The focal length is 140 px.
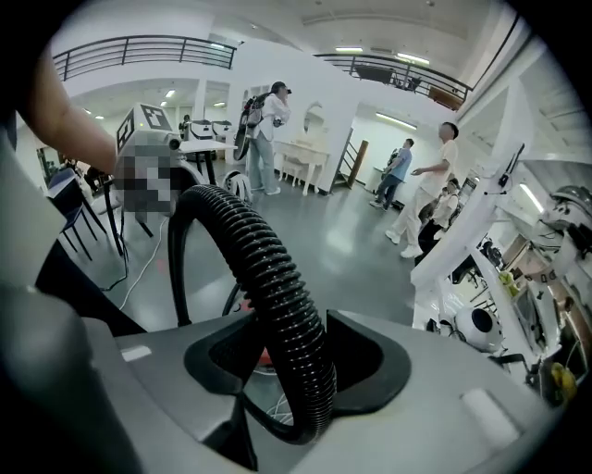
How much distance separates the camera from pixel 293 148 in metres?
2.057

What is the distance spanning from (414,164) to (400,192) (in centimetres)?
95.1

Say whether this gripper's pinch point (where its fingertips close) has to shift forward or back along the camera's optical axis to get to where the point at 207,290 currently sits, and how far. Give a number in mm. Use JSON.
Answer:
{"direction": "forward", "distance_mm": 737}

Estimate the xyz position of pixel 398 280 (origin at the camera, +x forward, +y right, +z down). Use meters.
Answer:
(1.265, 1.086, 0.435)

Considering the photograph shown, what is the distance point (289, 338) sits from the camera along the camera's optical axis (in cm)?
7.1

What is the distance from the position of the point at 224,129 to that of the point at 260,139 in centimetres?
273.0

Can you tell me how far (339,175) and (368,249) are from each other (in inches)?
107.47

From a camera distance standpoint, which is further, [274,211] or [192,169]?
[274,211]

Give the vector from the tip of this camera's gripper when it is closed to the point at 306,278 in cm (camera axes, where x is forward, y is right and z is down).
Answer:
(99.2, 9.4, 25.3)

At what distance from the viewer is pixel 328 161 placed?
2.288 meters

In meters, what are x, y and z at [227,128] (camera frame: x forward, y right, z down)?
(2.966, -1.851, -3.014)

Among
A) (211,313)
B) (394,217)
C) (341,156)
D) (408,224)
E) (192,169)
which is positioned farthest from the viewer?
(394,217)

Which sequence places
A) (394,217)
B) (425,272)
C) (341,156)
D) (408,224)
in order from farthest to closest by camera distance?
(394,217) → (341,156) → (408,224) → (425,272)

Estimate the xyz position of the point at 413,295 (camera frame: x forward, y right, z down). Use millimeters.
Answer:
(1139, 1219, 576)

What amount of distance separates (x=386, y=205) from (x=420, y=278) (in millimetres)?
2404

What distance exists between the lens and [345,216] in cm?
212.0

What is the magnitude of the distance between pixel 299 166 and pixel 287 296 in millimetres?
2643

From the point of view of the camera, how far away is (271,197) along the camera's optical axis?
2044 mm

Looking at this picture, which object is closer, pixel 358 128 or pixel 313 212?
pixel 313 212

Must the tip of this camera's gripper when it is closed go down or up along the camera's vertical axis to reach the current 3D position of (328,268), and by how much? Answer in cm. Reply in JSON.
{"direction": "down", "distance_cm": 20.6}

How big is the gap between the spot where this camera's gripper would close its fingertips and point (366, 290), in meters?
1.244

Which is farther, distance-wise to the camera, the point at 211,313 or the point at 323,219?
the point at 323,219

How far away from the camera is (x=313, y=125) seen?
2081 millimetres

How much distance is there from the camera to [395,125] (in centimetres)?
288.0

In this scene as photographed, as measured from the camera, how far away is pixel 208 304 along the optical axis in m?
0.775

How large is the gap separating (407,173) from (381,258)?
363.1cm

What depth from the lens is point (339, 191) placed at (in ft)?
10.099
